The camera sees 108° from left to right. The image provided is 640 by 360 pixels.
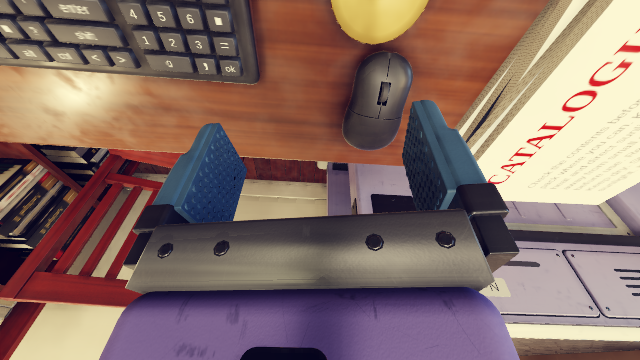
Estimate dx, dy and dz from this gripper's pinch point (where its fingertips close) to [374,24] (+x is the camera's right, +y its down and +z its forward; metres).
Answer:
(0.046, -0.104, 0.060)

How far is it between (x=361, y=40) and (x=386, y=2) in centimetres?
3.1

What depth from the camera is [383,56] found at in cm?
20.9

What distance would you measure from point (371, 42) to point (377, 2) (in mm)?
28

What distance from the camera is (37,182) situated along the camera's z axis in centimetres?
82.5

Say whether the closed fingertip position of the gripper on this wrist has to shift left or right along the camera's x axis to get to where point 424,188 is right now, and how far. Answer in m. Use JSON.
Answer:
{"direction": "right", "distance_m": 0.046}

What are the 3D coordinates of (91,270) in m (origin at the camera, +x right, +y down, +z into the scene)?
(-0.565, 0.224, 0.580)

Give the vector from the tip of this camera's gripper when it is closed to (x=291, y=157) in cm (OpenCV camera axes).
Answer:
(-3.9, -1.0, 20.5)

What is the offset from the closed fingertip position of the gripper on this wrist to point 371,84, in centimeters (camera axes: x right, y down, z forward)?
(4.9, -6.7, 8.8)

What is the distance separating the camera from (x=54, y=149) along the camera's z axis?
3.120ft

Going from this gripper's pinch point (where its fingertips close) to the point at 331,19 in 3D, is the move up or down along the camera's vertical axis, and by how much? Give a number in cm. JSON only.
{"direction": "up", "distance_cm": 11.6}

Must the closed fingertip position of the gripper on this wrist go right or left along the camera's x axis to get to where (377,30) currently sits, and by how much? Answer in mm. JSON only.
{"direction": "right", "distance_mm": 49}

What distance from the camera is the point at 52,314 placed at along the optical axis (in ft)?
3.454

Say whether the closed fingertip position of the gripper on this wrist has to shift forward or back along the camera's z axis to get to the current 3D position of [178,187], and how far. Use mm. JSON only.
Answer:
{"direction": "back", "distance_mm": 35}

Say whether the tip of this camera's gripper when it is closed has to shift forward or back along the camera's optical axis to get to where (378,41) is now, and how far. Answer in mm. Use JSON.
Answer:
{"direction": "forward", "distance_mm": 70}

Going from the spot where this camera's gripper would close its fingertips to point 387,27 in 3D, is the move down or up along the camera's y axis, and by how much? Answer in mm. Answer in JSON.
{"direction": "up", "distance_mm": 103}

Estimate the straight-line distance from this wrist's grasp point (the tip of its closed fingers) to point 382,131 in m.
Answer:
0.138

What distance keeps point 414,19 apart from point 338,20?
0.060 metres

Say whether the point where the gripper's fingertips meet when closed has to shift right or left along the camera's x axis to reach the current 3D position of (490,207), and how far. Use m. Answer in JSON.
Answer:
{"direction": "right", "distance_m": 0.052}

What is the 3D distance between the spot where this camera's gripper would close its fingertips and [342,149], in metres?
0.195
